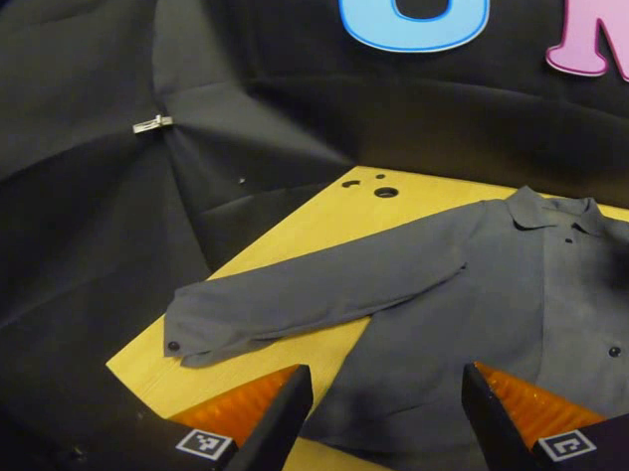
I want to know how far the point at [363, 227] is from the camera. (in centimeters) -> 56.0 cm.
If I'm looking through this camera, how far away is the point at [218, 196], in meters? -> Maybe 0.820 m.
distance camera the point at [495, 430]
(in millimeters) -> Approximately 81 mm.
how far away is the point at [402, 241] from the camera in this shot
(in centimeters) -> 48.5 cm.
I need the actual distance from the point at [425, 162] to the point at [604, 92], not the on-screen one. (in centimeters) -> About 44.1 cm apart.
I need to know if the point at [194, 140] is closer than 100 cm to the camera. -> Yes
